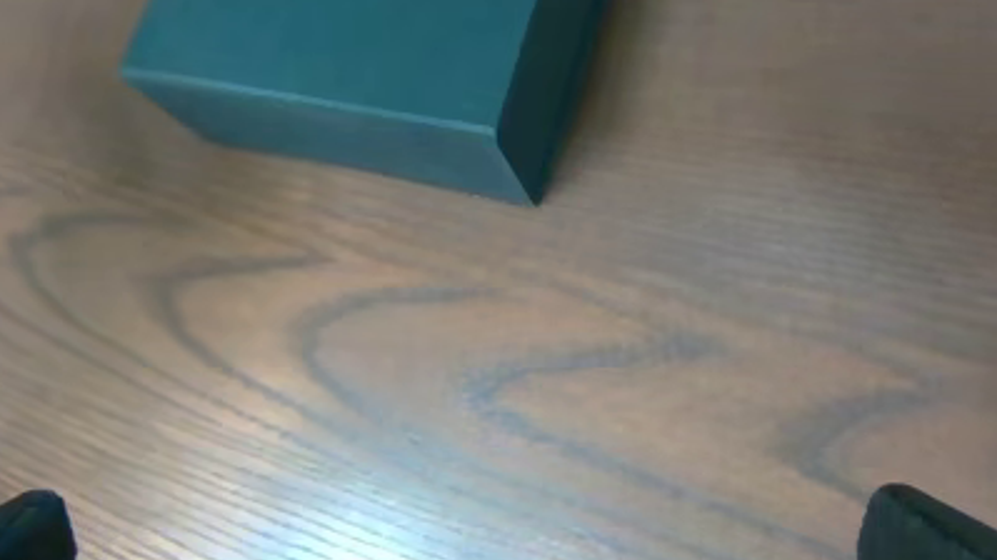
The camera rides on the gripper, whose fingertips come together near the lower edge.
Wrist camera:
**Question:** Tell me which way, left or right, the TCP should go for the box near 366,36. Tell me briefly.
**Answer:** The box near 366,36 is positioned to the gripper's left.

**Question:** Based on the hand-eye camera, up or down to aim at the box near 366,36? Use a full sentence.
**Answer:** As shown by the wrist cam, the gripper reaches the box near 366,36 in aim by moving up.

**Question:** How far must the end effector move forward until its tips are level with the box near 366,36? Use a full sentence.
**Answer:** Along the tool axis, the box near 366,36 sits beyond the tool tip by 0.283 m.

